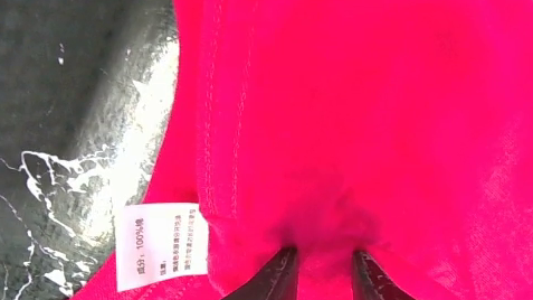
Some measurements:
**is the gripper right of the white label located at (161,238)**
Yes.

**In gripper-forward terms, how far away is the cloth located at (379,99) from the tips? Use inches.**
1.1 inches.

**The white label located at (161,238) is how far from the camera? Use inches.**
5.4 inches.

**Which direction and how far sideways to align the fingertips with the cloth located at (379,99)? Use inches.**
Right 0.7 inches.

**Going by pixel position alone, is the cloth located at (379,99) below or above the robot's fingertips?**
Above.

